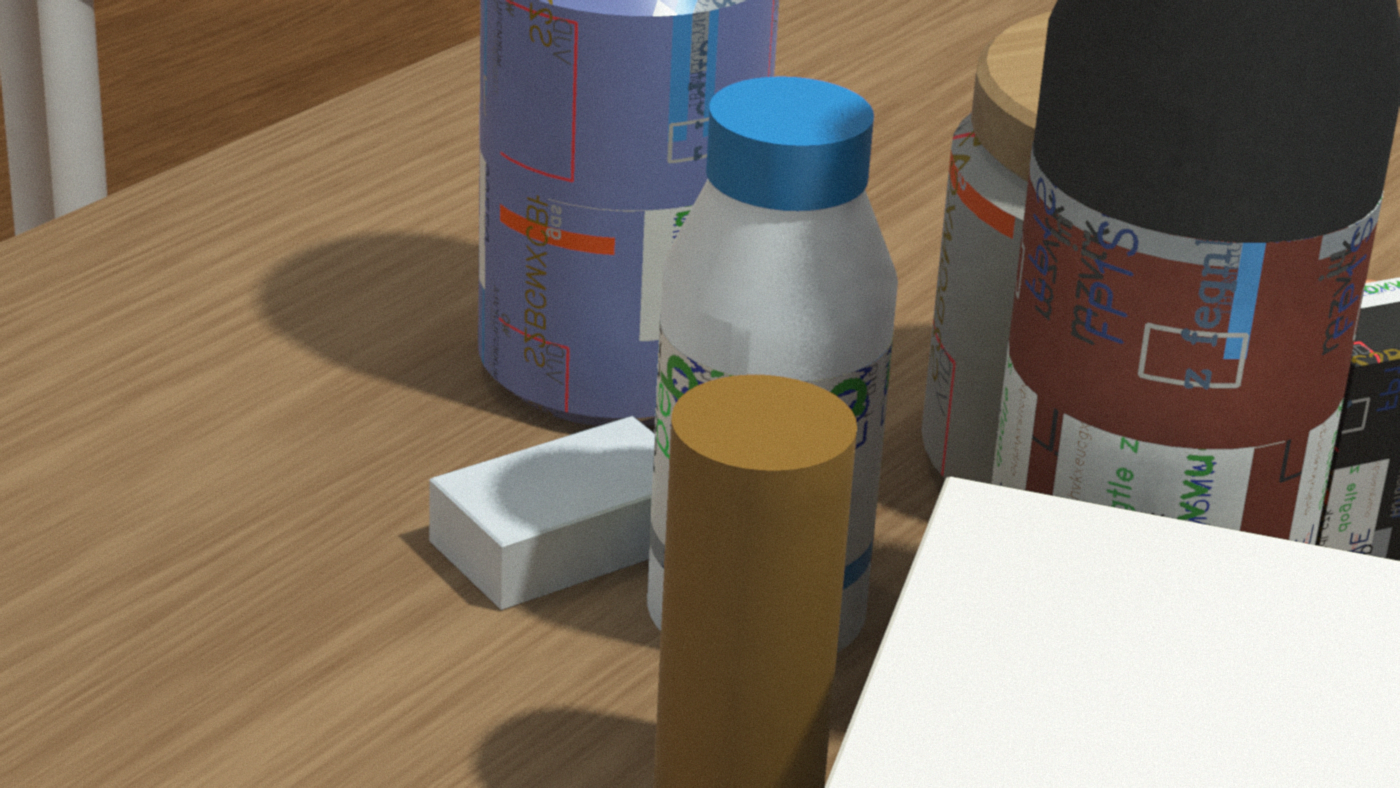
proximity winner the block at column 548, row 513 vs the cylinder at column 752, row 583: cylinder
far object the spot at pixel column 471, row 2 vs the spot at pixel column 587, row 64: spot at pixel column 471, row 2
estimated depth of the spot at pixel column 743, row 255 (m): 0.487
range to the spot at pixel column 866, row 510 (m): 0.520
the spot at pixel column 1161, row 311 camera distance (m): 0.447
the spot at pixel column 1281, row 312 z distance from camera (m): 0.447
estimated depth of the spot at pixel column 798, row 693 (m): 0.465
